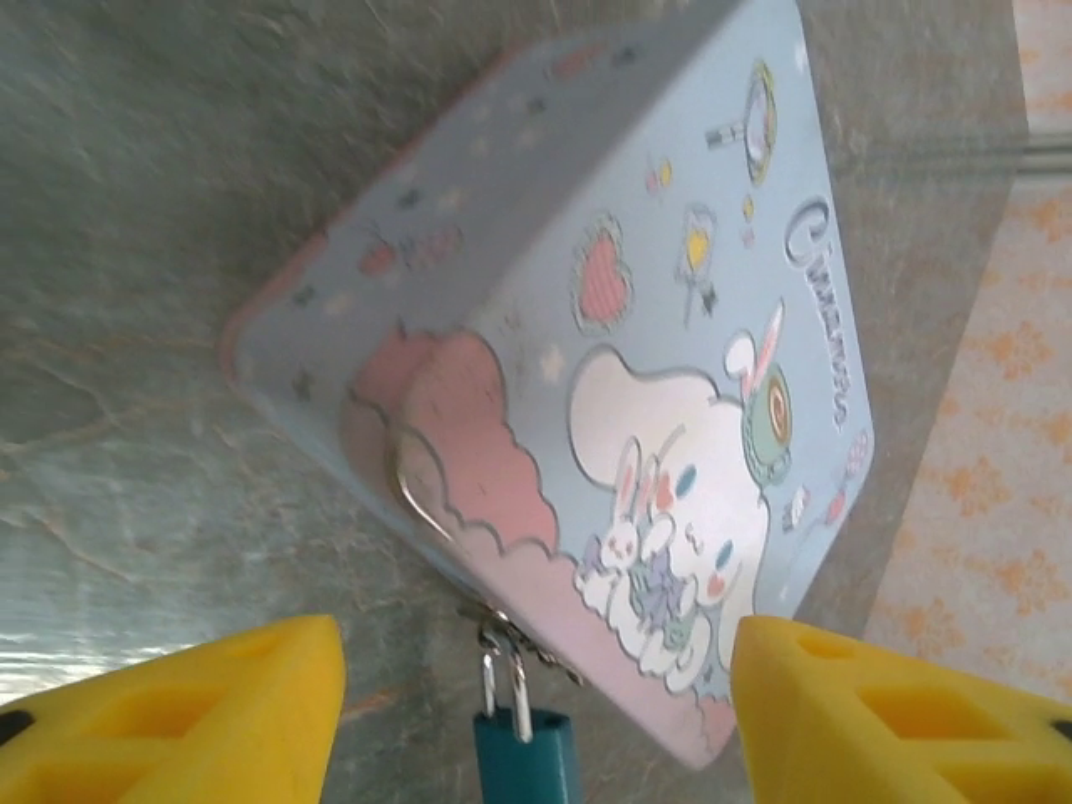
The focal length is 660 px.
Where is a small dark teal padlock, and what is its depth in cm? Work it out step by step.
Location: (526, 752)
Opposite edges: (474, 721), (554, 712)
Size in the image = sqrt((554 - 474)**2 + (721 - 712)**2) = 81 px
True size ~ 2.0 cm
Distance = focal length * true size / size in the image = 660 * 2.0 / 81 = 16.3 cm
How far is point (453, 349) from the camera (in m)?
0.095
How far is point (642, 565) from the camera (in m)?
0.142
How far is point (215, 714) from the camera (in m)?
0.065
